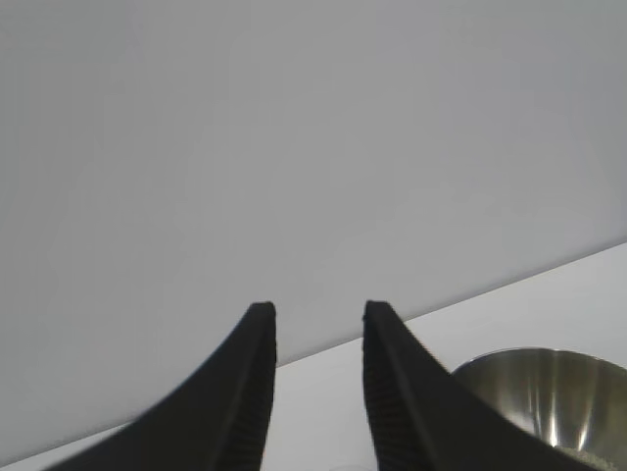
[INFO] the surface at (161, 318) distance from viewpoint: 58.5 centimeters
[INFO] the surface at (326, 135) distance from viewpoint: 53.1 centimeters
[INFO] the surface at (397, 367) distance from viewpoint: 8.9 centimeters
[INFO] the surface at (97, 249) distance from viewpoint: 52.2 centimeters
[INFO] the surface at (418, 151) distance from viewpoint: 57.7 centimeters
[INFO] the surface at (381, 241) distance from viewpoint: 63.3 centimeters
